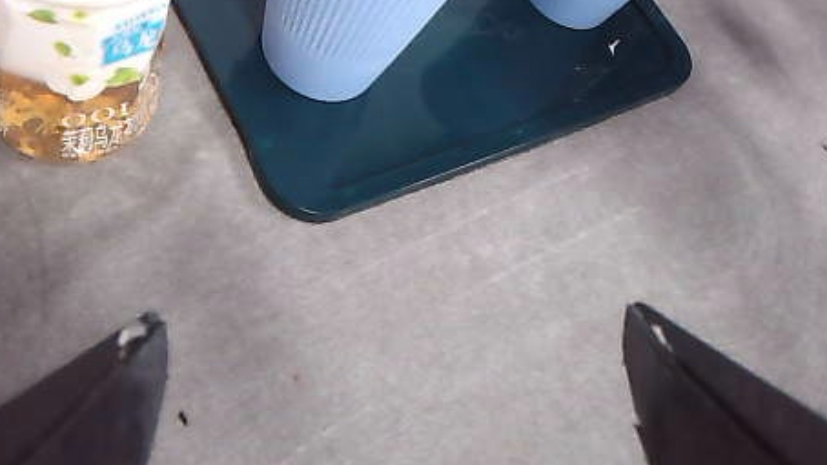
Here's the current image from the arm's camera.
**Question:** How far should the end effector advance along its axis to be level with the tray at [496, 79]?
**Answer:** 0.30 m

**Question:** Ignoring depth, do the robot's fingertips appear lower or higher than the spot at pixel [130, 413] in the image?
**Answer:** higher

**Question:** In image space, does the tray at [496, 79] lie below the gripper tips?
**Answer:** no

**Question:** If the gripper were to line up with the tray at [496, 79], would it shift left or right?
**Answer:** right

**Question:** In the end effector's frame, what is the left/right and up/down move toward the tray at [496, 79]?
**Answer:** right: 0.05 m, down: 0.05 m

